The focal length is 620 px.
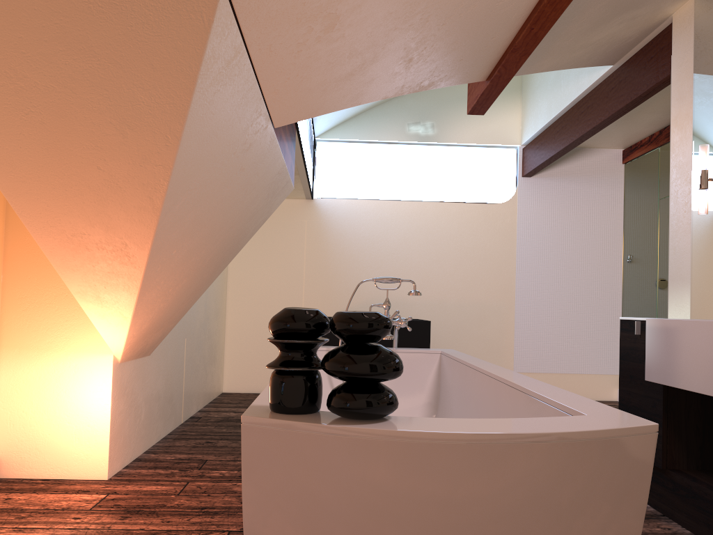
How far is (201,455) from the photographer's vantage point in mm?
3493

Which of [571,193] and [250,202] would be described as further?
[571,193]

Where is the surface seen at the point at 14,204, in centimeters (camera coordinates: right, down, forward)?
(-110, -28, 199)

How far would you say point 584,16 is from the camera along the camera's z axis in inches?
113

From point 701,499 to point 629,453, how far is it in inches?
62.3

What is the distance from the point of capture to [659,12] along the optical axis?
329cm

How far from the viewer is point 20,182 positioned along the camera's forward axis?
189 centimetres

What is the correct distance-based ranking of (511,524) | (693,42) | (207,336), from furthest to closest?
(207,336) → (693,42) → (511,524)

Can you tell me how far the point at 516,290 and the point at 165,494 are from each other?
421 cm

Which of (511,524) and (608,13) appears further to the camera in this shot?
(608,13)

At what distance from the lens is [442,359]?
3.07 meters

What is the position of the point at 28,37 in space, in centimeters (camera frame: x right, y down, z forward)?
(-78, -60, 146)

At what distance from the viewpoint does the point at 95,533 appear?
2.30 m

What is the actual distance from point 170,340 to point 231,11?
2857 millimetres

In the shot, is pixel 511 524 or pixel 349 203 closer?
pixel 511 524

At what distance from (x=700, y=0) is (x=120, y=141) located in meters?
2.99

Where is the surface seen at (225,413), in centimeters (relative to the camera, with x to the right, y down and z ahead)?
(-103, 95, 485)

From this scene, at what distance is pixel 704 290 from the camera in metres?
2.98

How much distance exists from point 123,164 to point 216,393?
162 inches

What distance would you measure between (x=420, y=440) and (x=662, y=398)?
2012 millimetres

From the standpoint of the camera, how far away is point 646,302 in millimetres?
5635

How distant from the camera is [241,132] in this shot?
2121mm

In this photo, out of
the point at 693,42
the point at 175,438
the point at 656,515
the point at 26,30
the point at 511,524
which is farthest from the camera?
the point at 175,438
